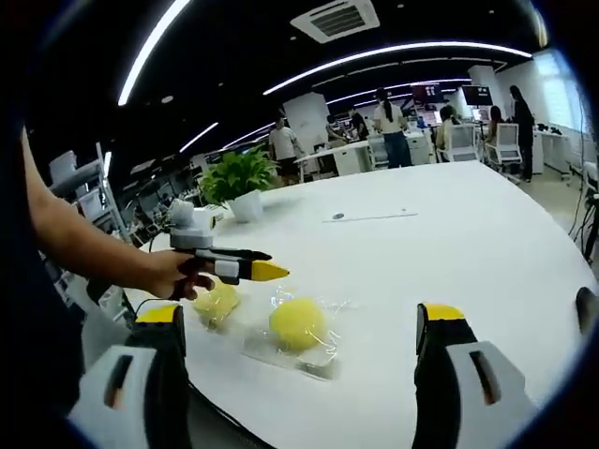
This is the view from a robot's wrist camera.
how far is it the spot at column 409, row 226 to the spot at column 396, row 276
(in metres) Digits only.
0.182
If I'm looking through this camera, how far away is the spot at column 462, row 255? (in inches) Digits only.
10.8
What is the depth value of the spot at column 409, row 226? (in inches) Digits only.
17.2
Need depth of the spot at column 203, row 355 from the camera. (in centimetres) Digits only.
25.9
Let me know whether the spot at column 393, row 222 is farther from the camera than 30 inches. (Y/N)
N
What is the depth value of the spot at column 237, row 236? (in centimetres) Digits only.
75.7
